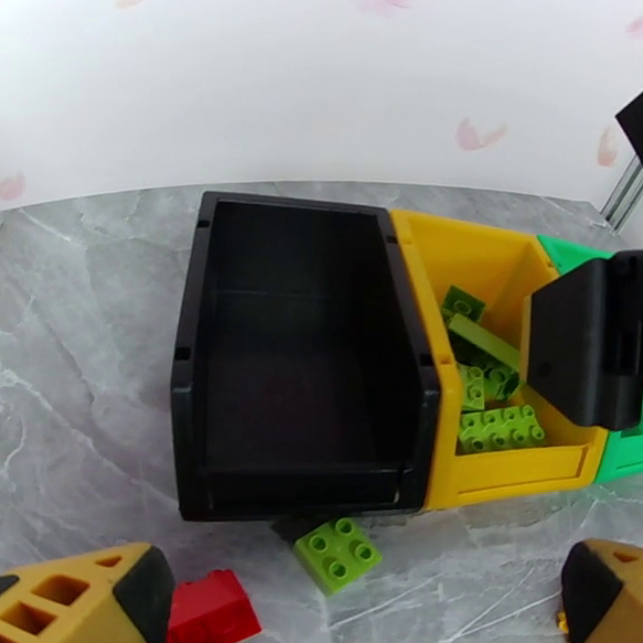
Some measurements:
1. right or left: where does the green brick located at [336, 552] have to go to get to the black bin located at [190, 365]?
Left.
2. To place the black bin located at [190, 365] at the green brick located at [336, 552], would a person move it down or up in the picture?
Down.
